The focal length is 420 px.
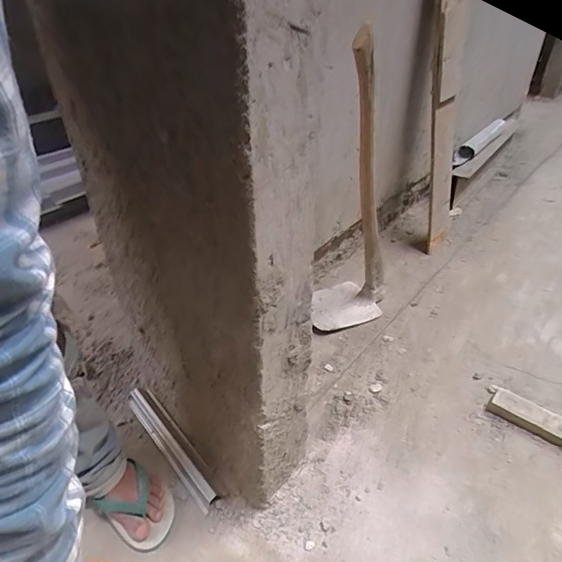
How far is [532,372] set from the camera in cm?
106.6

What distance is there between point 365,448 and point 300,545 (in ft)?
0.785

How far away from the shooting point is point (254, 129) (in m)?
0.385

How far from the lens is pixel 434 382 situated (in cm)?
104.3

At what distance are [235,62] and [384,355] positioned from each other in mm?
917

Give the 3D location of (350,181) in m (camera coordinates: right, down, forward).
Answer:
(0.184, -0.266, 1.123)

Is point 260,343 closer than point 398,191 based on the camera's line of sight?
Yes

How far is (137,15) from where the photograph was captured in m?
0.407

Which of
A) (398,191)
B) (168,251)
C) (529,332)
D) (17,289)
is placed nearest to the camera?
(17,289)

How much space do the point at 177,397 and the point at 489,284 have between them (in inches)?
37.73

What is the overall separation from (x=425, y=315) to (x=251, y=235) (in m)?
0.959

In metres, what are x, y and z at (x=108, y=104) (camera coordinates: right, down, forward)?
(-0.217, -0.222, 0.530)

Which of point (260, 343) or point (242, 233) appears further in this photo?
point (260, 343)

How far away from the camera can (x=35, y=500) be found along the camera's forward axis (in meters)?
0.252

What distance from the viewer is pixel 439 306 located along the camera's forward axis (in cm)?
127.4

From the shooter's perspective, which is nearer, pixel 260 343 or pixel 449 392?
pixel 260 343

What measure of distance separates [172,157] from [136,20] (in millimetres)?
134

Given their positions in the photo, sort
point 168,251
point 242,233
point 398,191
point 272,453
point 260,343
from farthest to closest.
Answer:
1. point 398,191
2. point 272,453
3. point 168,251
4. point 260,343
5. point 242,233

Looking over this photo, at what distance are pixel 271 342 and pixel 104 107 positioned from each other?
37.2 centimetres

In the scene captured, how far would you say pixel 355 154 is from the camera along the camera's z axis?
1.052m

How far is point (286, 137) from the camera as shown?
424 millimetres

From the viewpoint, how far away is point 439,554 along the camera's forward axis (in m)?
0.743

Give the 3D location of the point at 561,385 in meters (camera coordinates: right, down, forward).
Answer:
(0.693, 0.259, 1.040)
